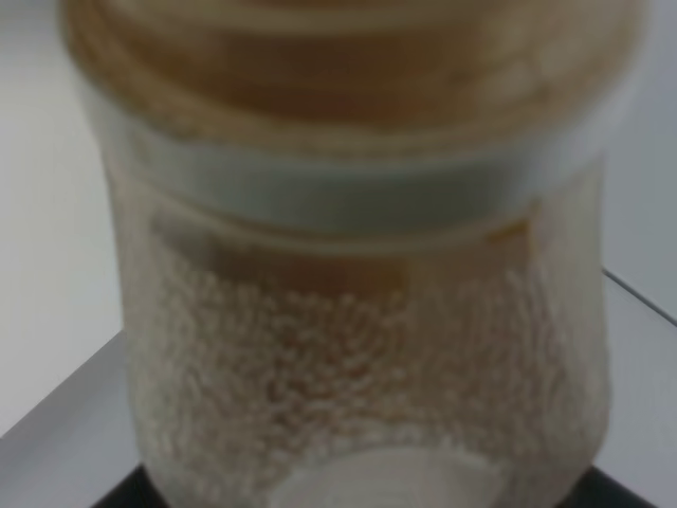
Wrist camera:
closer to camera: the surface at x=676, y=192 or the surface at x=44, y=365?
Closer: the surface at x=44, y=365
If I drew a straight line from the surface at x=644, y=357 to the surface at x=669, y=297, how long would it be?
About 39mm apart.
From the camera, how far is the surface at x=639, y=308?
It's roughly 385mm from the lens.
